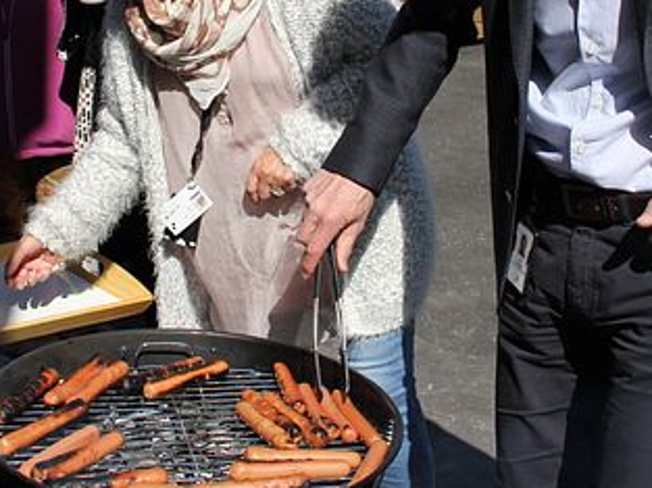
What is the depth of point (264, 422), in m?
2.297
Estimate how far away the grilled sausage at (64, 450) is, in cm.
218.0
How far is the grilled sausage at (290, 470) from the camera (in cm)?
212.9
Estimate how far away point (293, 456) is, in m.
2.197
